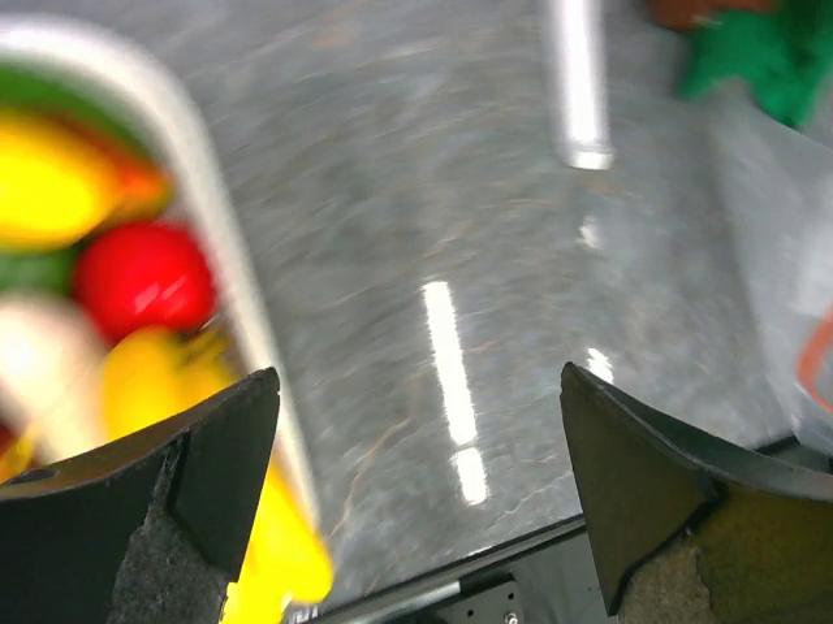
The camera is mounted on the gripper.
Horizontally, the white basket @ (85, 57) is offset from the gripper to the left.
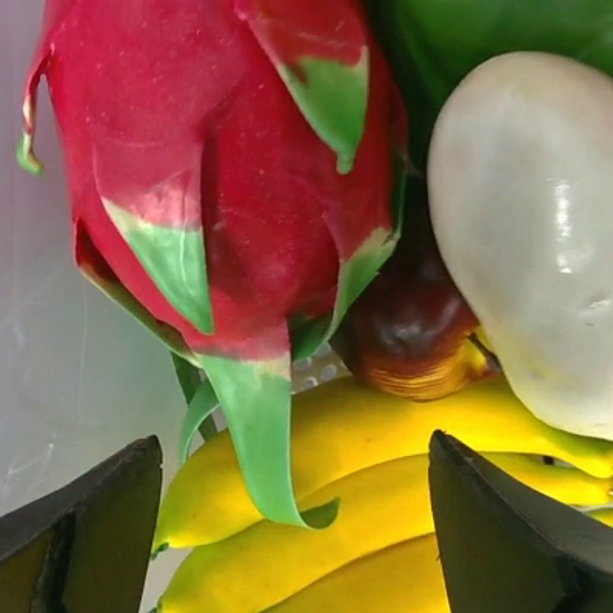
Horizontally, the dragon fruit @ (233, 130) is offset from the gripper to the left.
